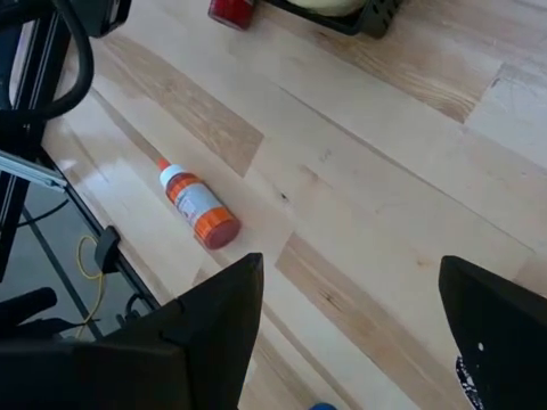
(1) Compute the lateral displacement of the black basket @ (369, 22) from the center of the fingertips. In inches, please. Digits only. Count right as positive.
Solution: 0.9
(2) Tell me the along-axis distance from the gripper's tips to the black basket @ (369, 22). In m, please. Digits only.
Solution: 0.184
